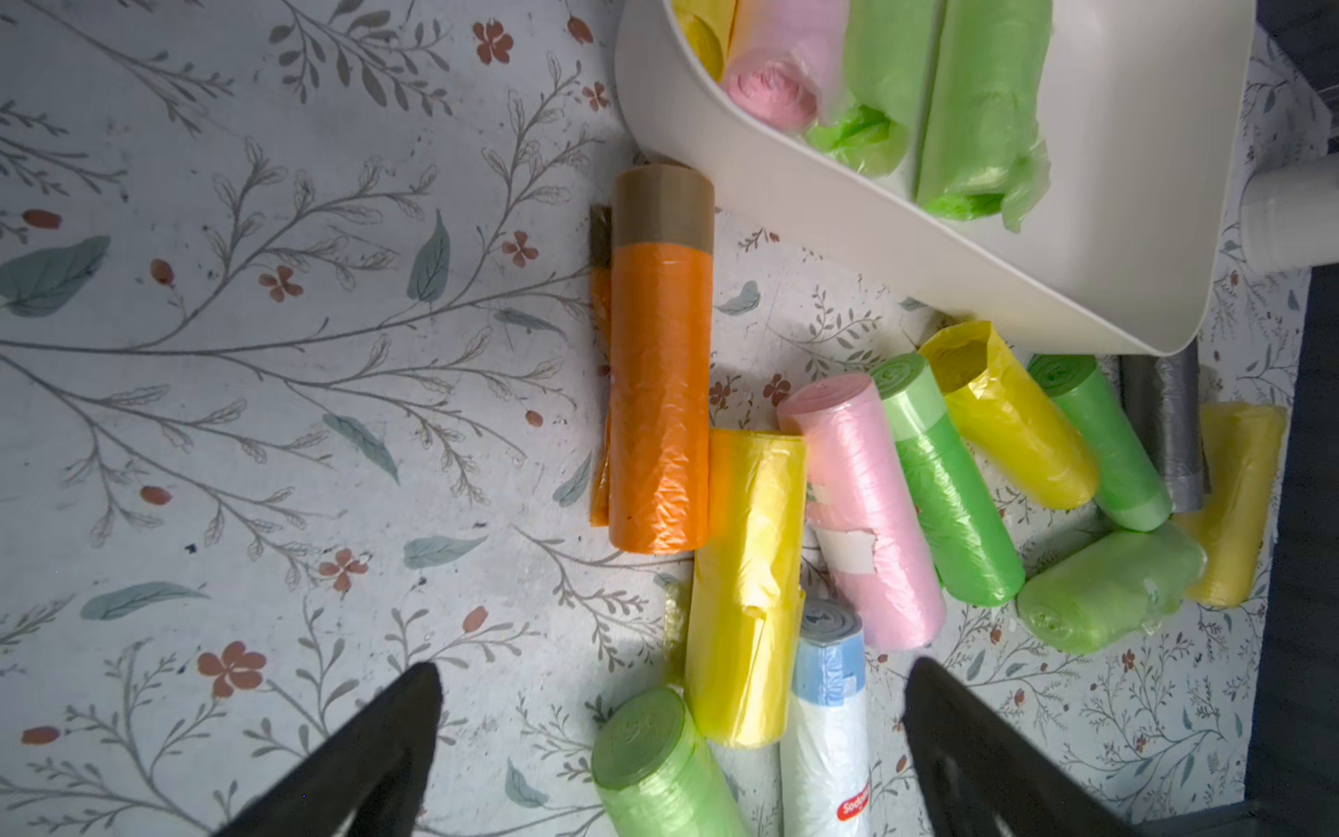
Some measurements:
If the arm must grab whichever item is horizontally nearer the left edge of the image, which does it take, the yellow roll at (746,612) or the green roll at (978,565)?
the yellow roll
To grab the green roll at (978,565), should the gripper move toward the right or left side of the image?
right
